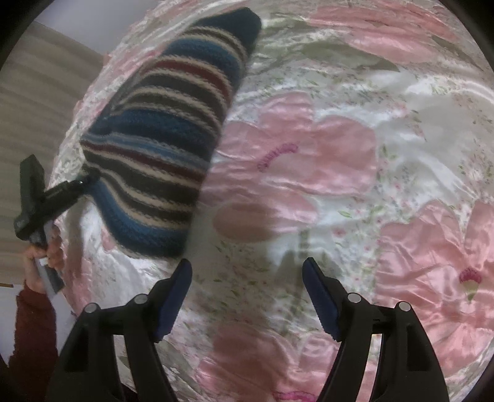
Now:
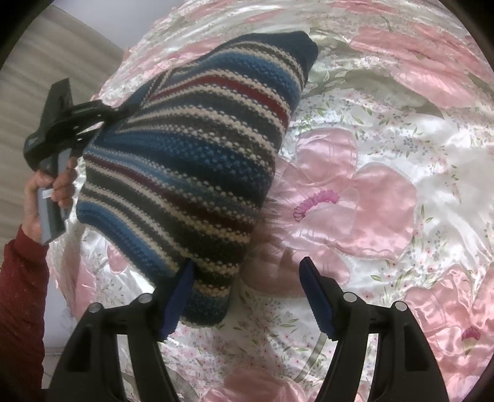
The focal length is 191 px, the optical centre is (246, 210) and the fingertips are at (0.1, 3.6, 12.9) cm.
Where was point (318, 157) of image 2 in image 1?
[277, 117]
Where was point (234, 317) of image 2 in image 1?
[213, 269]
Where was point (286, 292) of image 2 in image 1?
[259, 237]
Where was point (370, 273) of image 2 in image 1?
[337, 210]
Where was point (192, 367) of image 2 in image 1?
[180, 332]
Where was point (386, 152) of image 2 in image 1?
[341, 105]
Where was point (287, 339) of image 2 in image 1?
[265, 285]
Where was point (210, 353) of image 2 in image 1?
[195, 313]
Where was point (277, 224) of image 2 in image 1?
[243, 176]
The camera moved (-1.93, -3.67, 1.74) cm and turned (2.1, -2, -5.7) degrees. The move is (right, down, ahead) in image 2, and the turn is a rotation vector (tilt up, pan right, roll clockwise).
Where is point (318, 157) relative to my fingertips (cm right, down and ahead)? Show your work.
Same point in image 1: (277, 117)
Lens distortion: too large to triangulate
Depth: about 16.5 cm
Right of the camera: about 6.7 cm
Down from the camera: about -5.0 cm
Offset = (right, down, depth) - fingertips = (6.7, -5.0, 16.5) - (0.1, 3.6, 12.9) = (6.6, -8.6, 3.6) cm
Between the fingers? no
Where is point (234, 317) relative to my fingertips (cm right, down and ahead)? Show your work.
Same point in image 1: (213, 269)
Lens distortion: too large to triangulate
Depth: about 14.7 cm
Right of the camera: about -1.1 cm
Down from the camera: about 9.3 cm
Offset = (right, down, depth) - fingertips = (-1.1, 9.3, 14.7) - (0.1, 3.6, 12.9) = (-1.2, 5.7, 1.8) cm
Between the fingers? no
